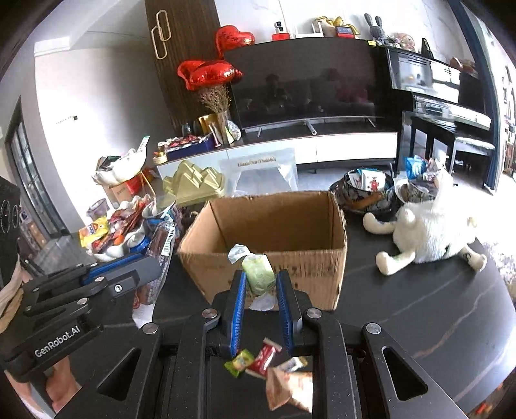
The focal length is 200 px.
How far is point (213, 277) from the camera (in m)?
0.286
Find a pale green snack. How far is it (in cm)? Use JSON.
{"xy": [258, 271], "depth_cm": 12.4}
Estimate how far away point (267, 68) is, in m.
1.204
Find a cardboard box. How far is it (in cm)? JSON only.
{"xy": [298, 228], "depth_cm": 38.8}
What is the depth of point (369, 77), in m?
1.127
